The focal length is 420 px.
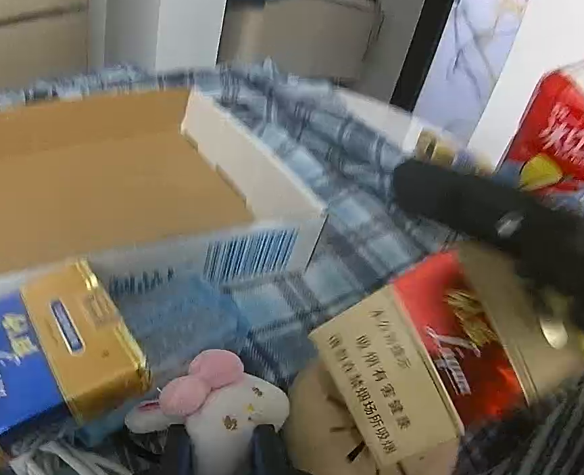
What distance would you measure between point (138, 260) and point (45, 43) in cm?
105.6

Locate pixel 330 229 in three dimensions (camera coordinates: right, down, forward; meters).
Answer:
(0.025, -0.006, 0.274)

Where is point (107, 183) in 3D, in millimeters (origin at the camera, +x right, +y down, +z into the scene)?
(-118, -39, 252)

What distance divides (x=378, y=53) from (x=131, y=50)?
1.181 m

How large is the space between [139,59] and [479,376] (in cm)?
148.7

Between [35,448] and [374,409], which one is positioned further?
[374,409]

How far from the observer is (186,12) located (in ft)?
3.892

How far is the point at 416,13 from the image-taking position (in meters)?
1.755

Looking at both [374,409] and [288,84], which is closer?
[374,409]

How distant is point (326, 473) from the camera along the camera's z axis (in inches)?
5.05

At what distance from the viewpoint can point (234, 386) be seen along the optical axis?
0.397 ft

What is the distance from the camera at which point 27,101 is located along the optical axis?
0.311 m

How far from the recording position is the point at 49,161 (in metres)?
0.258

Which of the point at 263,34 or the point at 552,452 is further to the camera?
the point at 263,34

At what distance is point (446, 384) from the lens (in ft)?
0.388

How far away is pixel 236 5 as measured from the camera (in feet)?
4.367

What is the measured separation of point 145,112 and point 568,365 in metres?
0.312
